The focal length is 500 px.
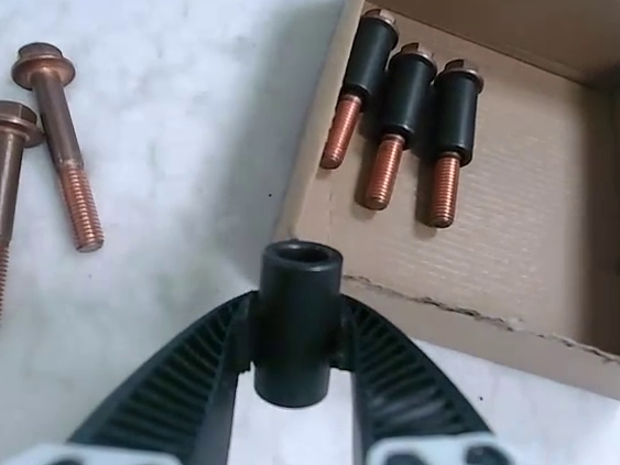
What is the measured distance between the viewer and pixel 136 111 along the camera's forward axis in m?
0.189

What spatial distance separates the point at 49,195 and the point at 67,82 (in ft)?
0.142

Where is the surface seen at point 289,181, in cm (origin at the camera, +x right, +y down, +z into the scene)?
(-0.8, -2.0, 19.1)

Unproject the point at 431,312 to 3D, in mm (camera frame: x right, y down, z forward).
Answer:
(36, 24, 148)

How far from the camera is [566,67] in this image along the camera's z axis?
0.776ft

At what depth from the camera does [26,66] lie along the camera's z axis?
0.559 ft

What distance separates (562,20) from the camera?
215 mm

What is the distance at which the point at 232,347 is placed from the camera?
111 millimetres

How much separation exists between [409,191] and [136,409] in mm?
141

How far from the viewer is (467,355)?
0.183 meters

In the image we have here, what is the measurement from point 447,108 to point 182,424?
0.162m

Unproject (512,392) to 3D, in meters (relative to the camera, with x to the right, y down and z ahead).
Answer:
(0.074, 0.059, 0.181)

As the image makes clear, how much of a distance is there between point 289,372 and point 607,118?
21.0 centimetres

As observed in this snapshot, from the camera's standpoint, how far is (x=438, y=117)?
0.661ft

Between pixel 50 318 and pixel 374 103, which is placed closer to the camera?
pixel 50 318

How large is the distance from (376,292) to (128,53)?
13.8cm

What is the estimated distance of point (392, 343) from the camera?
109 millimetres

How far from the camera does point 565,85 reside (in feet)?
0.790

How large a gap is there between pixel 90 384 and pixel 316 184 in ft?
0.338
